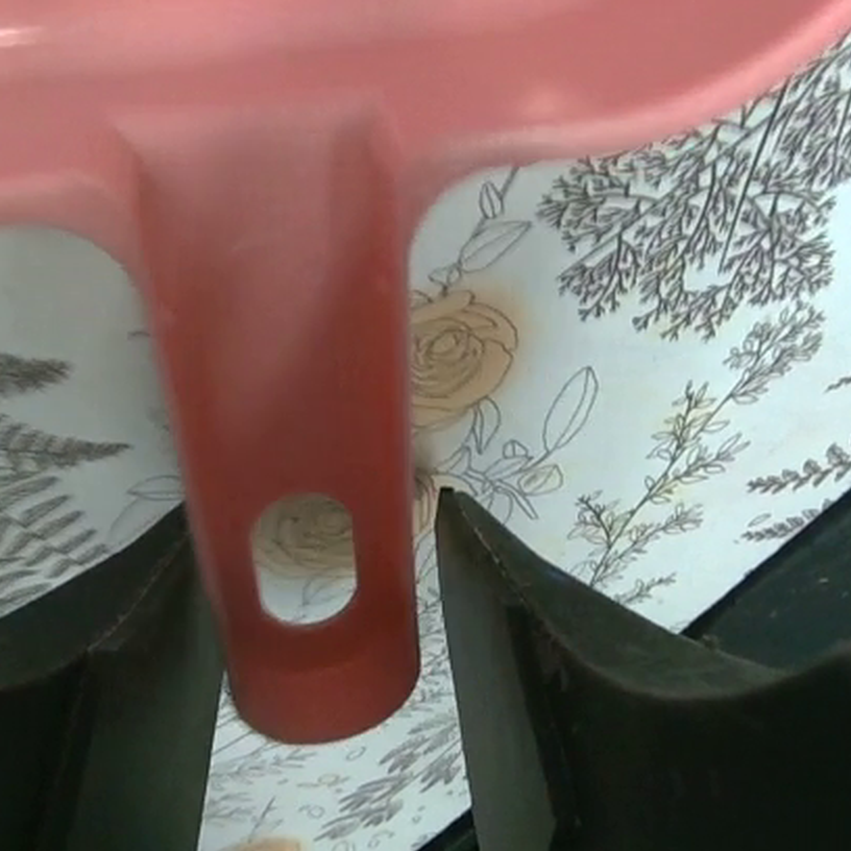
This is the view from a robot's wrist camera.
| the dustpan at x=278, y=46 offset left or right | Left: 0.6 centimetres |
